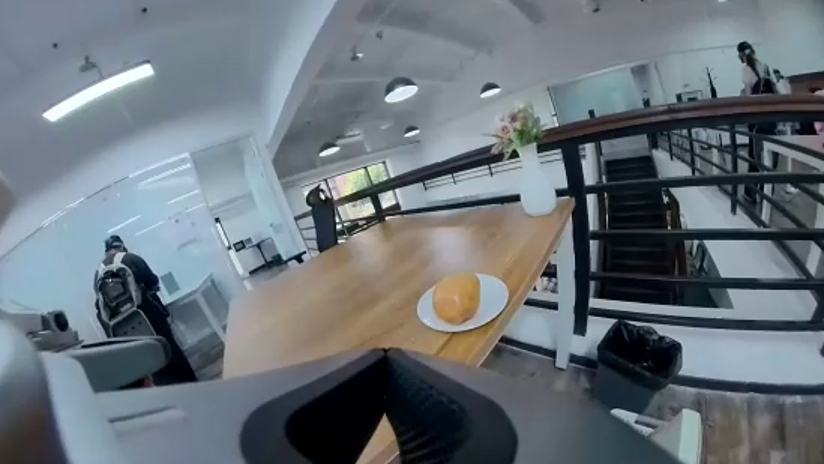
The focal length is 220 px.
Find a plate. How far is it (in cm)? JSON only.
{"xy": [493, 289], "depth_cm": 36.1}
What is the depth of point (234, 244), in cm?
354.6
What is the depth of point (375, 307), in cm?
47.0
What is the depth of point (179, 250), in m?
2.462
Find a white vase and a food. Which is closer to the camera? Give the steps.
White vase: at (539, 197), depth ≈ 57.2 cm
Food: at (460, 290), depth ≈ 31.5 cm
Compare the depths: 31.5 < 57.2
Answer: food
